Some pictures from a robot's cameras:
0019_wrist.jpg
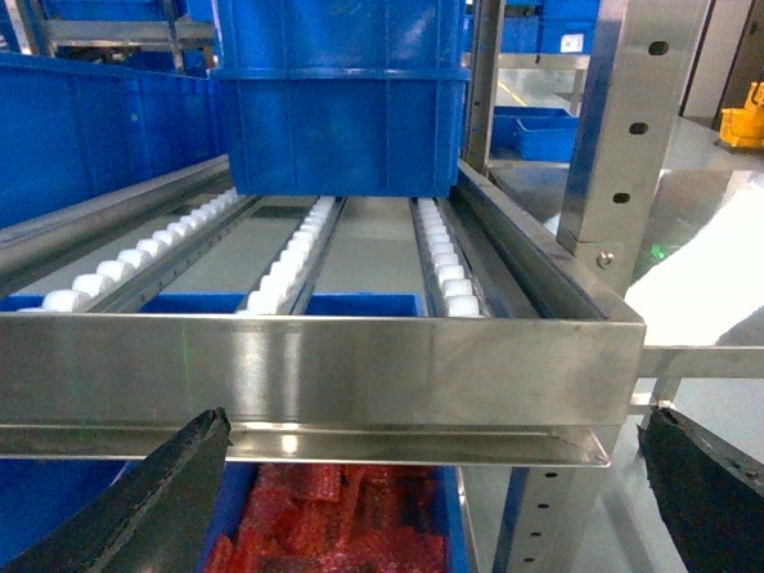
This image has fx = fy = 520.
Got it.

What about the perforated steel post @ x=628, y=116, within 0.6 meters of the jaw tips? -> Yep.
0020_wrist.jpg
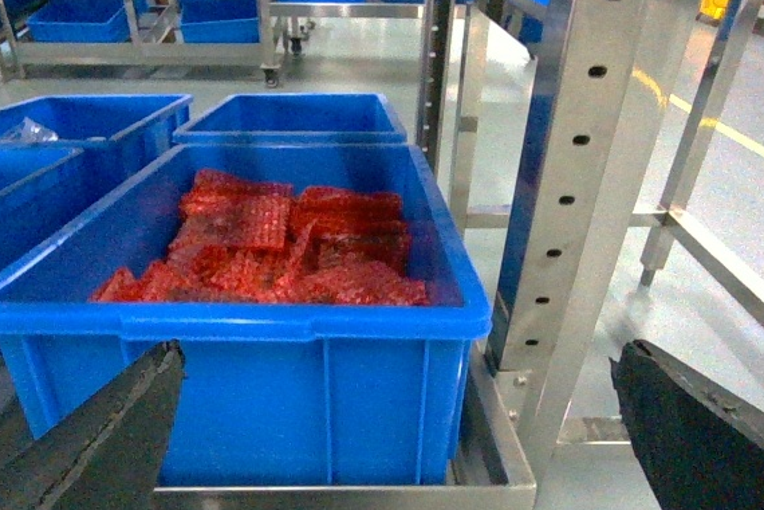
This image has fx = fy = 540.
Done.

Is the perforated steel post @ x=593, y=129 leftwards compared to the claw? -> Nope.
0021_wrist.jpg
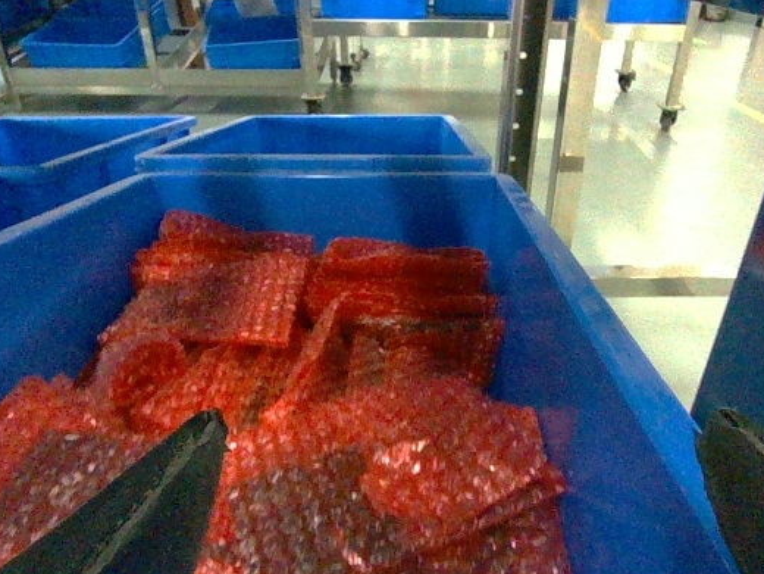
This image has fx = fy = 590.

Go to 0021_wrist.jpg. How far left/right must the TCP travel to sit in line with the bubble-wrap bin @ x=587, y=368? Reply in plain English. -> I'd say 0.063 meters right.
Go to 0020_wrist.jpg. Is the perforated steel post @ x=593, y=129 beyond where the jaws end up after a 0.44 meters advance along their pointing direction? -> Nope.
